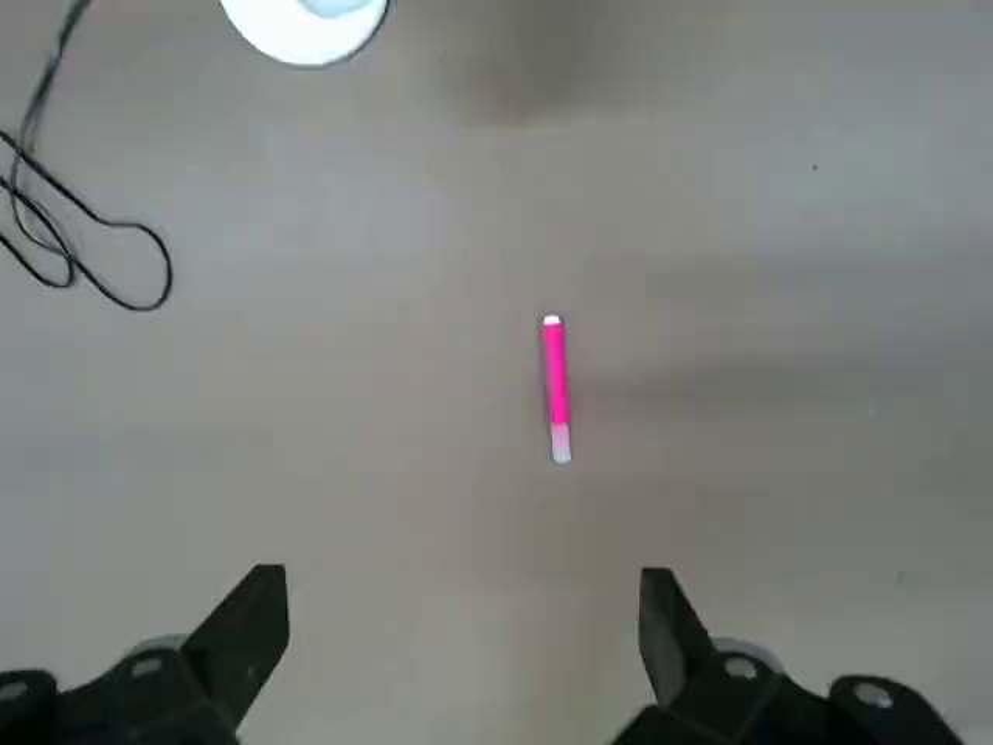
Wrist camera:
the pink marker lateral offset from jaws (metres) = right 0.052
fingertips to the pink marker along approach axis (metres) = 0.386
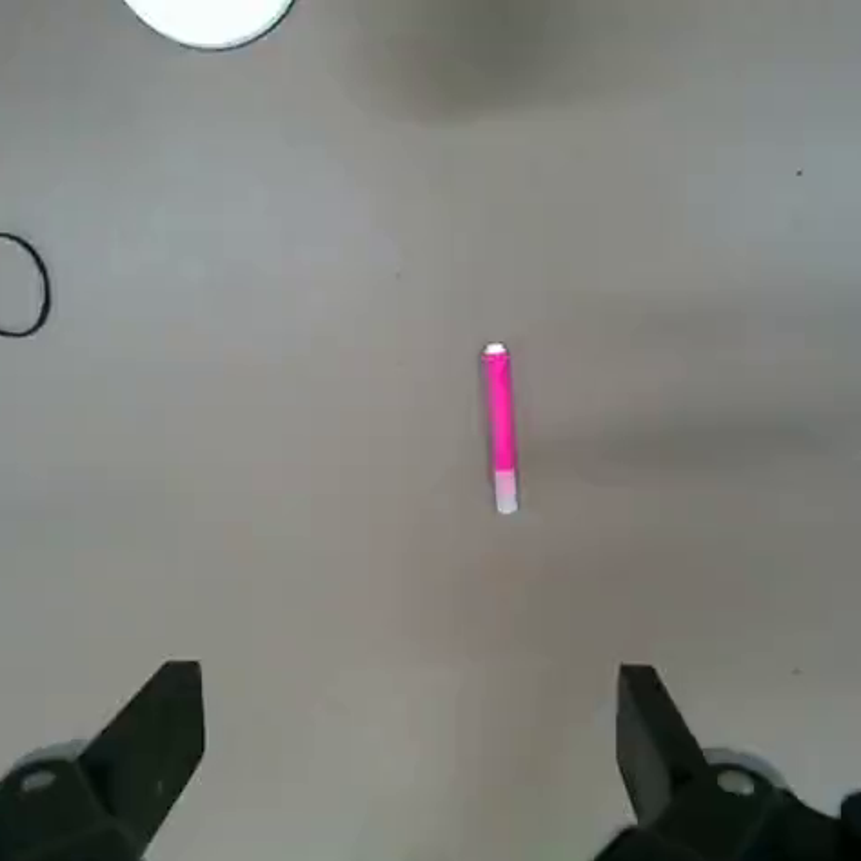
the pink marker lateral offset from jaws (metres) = right 0.037
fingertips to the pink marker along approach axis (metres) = 0.390
